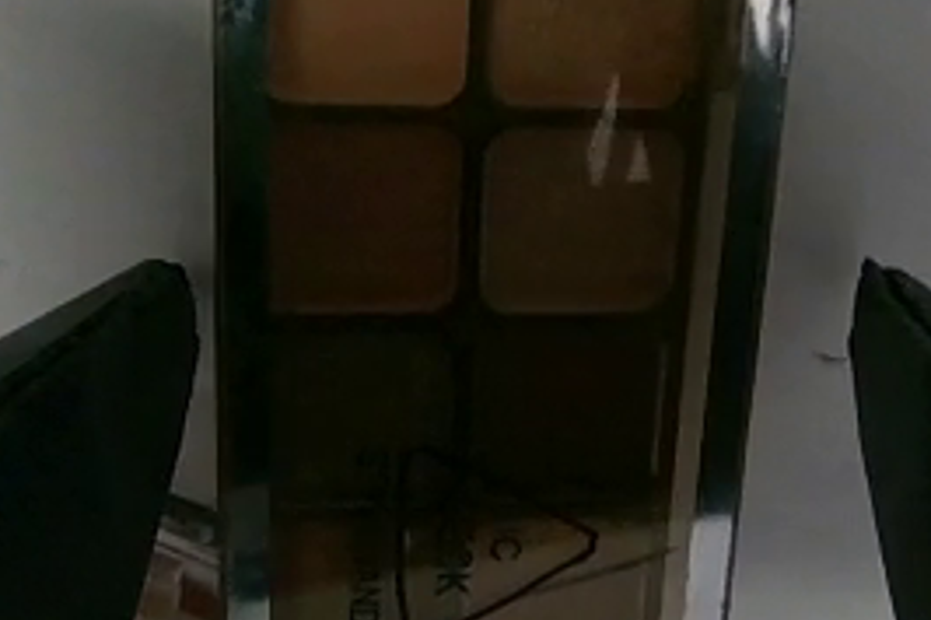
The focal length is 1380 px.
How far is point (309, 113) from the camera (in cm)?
12.5
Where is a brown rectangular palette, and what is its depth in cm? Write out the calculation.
Pixel: (491, 190)
Endpoints: (222, 415), (743, 415)
Span in the image = 743 - 222 = 521 px
Real span ≈ 5.2 cm
Depth = focal length × real span / span in the image = 1380 × 5.2 / 521 = 13.8 cm
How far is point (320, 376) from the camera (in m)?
0.133
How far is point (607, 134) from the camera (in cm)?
12.8
